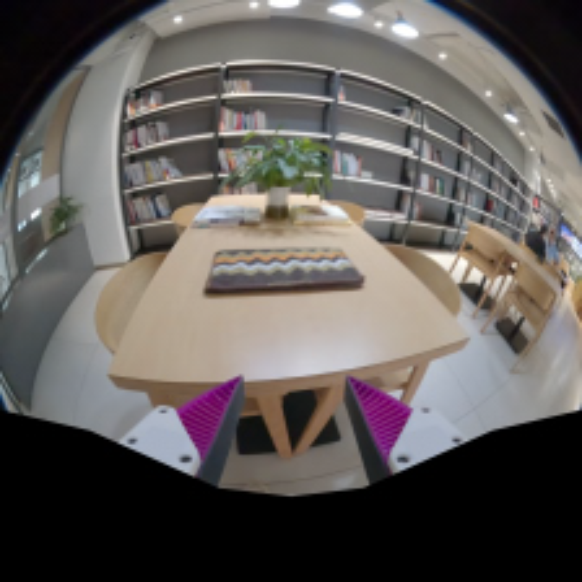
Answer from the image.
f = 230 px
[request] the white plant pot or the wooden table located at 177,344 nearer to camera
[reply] wooden table
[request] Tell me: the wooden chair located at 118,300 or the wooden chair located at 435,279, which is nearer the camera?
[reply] wooden chair located at 118,300
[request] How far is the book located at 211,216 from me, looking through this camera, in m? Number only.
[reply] 0.791
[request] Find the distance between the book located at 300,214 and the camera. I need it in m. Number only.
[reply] 0.825
